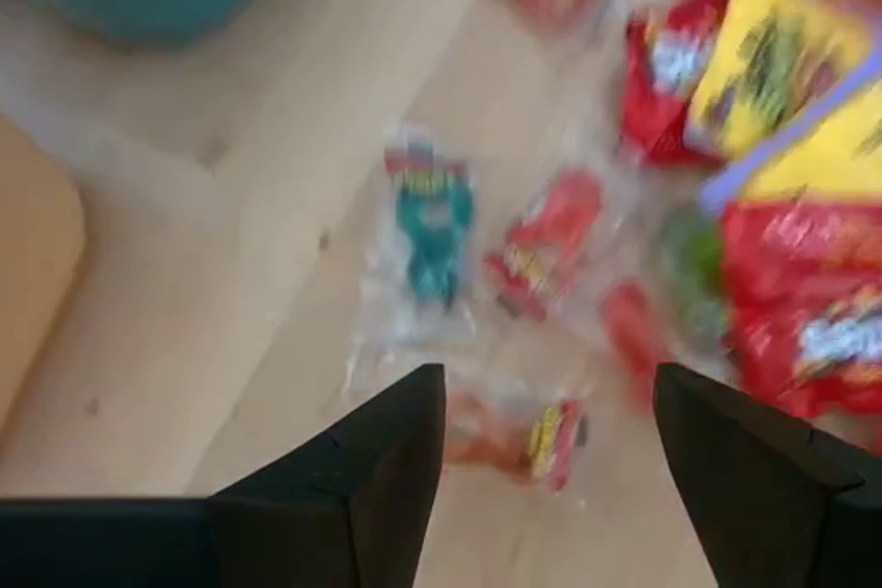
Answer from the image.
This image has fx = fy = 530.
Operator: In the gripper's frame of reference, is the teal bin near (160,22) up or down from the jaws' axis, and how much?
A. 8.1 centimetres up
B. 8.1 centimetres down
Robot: A
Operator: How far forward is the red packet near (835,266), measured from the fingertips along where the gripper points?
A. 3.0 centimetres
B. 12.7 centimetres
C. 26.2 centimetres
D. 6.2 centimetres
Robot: D
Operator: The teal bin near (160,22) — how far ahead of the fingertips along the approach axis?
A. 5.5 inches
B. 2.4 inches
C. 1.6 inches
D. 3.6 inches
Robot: D
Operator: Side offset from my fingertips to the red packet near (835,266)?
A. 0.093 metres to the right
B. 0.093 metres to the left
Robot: A
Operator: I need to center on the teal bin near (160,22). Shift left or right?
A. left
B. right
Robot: A
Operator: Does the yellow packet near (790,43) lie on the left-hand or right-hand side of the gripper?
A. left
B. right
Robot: B
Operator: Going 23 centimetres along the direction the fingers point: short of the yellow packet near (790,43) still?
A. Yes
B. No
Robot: B
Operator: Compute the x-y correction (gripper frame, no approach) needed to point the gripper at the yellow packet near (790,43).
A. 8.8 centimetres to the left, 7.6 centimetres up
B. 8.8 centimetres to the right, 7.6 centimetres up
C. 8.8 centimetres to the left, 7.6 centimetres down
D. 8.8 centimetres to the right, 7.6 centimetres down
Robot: B
